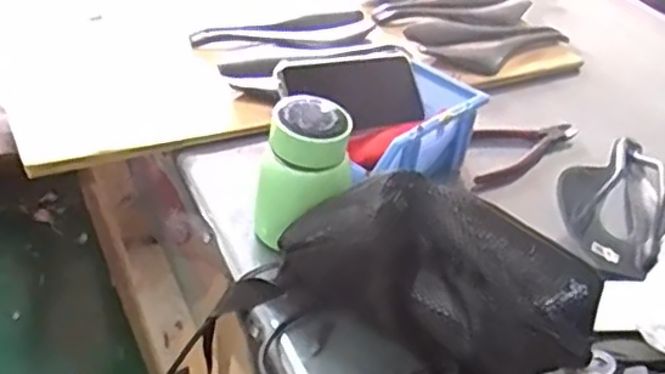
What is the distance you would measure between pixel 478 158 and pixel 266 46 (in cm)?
30.0

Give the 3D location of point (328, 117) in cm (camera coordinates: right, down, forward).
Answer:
(-0.3, -5.6, 58.9)

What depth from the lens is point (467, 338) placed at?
18.87 inches

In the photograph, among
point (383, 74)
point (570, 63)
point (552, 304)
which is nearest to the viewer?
point (552, 304)

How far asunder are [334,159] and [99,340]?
137.5 cm

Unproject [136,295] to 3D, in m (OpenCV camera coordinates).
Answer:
(-0.427, 0.238, 1.555)

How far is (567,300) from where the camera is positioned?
508 millimetres

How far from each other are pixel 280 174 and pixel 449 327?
0.194 metres

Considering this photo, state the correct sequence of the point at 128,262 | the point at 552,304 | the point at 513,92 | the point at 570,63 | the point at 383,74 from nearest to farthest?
the point at 552,304
the point at 383,74
the point at 513,92
the point at 570,63
the point at 128,262

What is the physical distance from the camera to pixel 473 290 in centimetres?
49.4

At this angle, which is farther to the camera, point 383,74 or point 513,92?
point 513,92

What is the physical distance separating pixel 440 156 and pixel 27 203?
5.114ft

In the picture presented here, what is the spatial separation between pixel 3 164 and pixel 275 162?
1574 millimetres

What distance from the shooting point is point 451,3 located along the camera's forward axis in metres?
1.078

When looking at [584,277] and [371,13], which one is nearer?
[584,277]

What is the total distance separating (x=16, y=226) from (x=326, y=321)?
164.6 centimetres

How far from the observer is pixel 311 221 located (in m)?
0.539

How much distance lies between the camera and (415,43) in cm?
95.9

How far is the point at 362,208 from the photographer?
20.41 inches

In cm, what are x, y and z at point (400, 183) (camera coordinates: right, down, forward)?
(5.1, -0.2, 54.8)

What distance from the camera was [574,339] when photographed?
0.505 meters

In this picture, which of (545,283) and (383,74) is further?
(383,74)

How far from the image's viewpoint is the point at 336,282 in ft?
1.739
